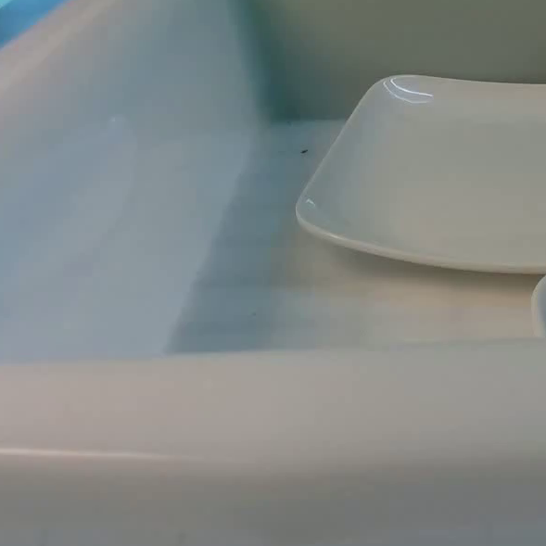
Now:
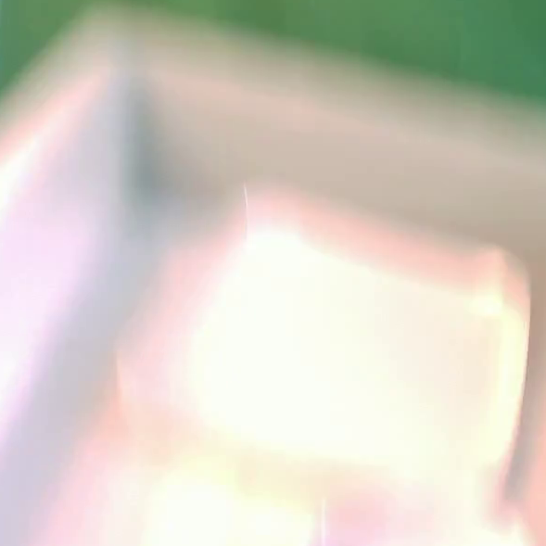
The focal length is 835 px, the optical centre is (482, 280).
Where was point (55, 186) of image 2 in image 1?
[172, 17]
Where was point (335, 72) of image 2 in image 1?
out of view
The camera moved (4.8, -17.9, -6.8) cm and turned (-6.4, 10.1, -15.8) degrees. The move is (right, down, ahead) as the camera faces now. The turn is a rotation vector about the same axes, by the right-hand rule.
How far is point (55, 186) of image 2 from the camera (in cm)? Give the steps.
Match in image 1: (172, 17)
Lens distortion: small
With the camera's turn undone = (172, 17) rotated by (6.4, -10.1, 15.8) degrees = (83, -223)
Parallax in y = -223 − 186 = -409 px
Pixels from centre = -223 − 280 = -503 px
Depth = (focal length × move down − pixels from centre × move ahead) / parallax = (835 × (-17.9) − (-503) × (-6.8)) / (-409) = (-14946.5 − 3420.4) / (-409) = -18366.9 / (-409) = 44.9 cm
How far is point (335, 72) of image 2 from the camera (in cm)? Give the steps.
Match in image 1: out of view, so can't triangulate
Estimated depth ≈ 59.2 cm
